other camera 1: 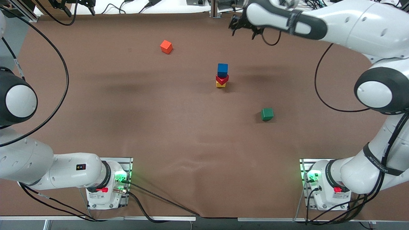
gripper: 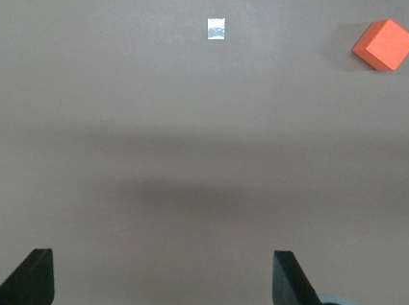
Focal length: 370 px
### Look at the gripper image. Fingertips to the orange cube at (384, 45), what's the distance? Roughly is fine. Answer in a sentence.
The Euclidean distance from the gripper fingertips to the orange cube at (384, 45) is 44 cm.

